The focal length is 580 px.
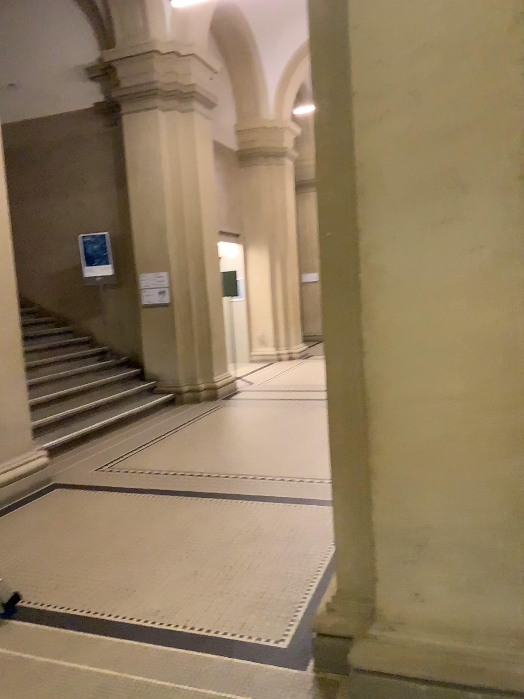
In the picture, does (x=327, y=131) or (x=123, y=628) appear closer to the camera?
(x=327, y=131)

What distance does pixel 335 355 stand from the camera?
220 centimetres

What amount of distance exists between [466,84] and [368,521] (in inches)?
61.9

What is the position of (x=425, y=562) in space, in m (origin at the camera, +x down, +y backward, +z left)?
(0.75, -2.02, -0.57)

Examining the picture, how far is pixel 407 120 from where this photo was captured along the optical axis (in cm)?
187

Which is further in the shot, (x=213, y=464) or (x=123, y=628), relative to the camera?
(x=213, y=464)

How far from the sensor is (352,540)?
228cm

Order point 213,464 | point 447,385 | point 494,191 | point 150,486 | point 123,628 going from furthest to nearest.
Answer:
point 213,464 → point 150,486 → point 123,628 → point 447,385 → point 494,191

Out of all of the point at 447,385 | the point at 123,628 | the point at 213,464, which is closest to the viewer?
the point at 447,385

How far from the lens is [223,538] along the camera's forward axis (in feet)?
11.6

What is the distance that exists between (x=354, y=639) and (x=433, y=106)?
192 cm

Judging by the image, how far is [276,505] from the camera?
4.03 m

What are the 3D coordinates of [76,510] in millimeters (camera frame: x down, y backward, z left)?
(1163, -4141, 1331)

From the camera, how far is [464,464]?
1.93m

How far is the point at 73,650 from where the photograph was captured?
8.23 ft

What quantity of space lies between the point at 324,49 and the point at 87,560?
9.53ft

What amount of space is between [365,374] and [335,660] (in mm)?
1150

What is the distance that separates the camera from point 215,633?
8.41 feet

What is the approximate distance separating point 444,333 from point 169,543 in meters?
2.34

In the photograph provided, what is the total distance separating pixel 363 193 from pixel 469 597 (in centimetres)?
142

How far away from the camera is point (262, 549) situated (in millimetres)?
3363

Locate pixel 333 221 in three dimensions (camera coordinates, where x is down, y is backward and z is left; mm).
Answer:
(-476, -2188, -263)
